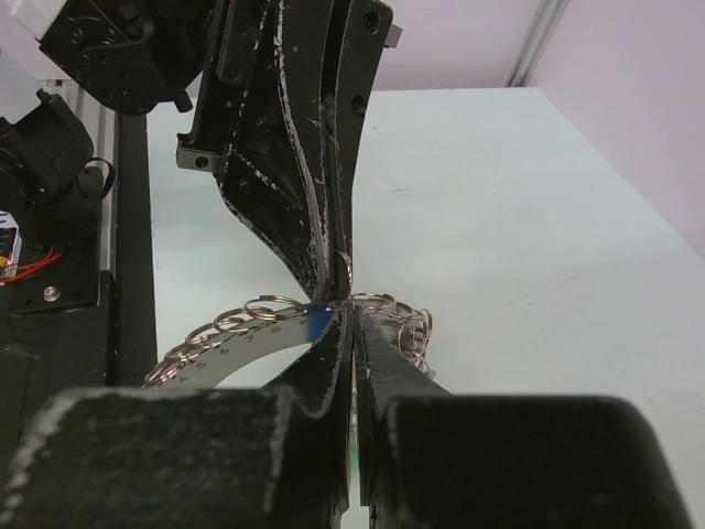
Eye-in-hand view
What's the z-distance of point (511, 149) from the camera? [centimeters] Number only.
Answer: 67.7
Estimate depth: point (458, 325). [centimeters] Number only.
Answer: 46.0
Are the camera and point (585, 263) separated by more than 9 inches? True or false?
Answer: True
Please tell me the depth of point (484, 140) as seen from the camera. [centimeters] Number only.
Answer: 68.2
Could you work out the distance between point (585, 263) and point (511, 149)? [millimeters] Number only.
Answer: 230
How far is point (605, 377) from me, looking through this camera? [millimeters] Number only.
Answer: 445
